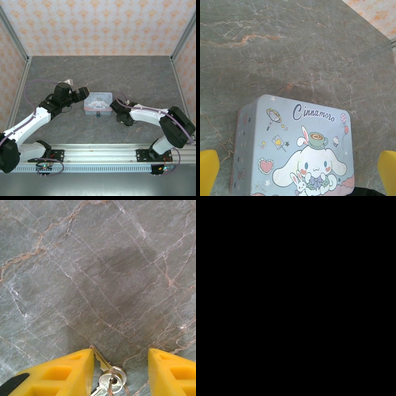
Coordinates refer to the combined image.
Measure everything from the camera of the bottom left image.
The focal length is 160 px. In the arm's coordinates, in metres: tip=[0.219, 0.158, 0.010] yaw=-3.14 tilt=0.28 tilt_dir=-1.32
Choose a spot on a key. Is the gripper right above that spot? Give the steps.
Key: pixel (101, 360)
Spot straight below the gripper: (121, 356)
Error right in the image ≈ -0.011 m
Error up in the image ≈ -0.002 m
Image right, in the arm's axes = (cos(yaw), sin(yaw)) = (cos(-3.14), sin(-3.14)) = (-1.000, -0.002)
Image up, in the arm's axes = (-sin(yaw), cos(yaw)) = (0.002, -1.000)
Move = error right · image right + error up · image up = -0.011 · (-1.000, -0.002) + (-0.002) · (0.002, -1.000) = (0.011, 0.002) m
New position = tip + move = (0.219, 0.158) + (0.011, 0.002) = (0.230, 0.160) m
Distance to move = √(0.011² + 0.002²) = 0.011 m
Lined up (within 0.02 m)? 0.011 < 0.02, so yes
